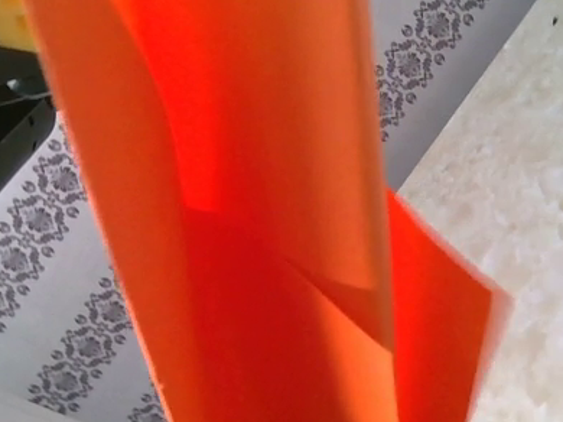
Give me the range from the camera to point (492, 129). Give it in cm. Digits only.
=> 59
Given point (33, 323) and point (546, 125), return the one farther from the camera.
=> point (33, 323)
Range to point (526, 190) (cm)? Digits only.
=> 48
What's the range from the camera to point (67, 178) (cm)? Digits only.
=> 67
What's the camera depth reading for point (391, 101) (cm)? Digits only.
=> 72
